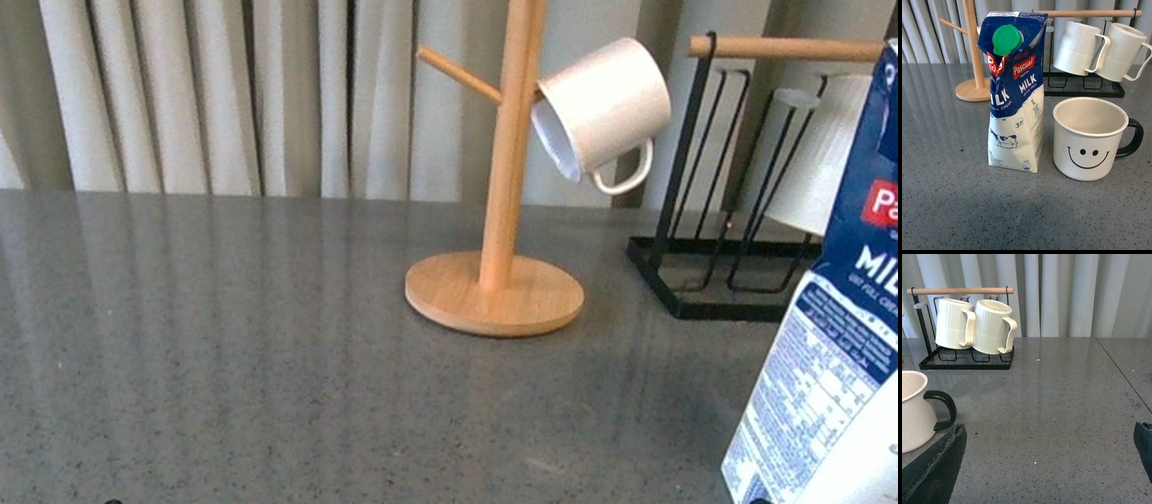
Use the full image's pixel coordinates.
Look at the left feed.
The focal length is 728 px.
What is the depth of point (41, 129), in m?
0.72
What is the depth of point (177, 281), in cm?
54.1
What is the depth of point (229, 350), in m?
0.45
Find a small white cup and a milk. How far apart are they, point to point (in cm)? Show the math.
Small white cup: at (600, 111), depth ≈ 43.6 cm
Milk: at (868, 368), depth ≈ 25.6 cm
Difference across the image ≈ 15.7 cm
Depth difference = 43.6 - 25.6 = 18.0 cm
Total distance = sqrt(difference across the image^2 + depth difference^2) = sqrt(15.7^2 + 18.0^2) = 23.9 cm
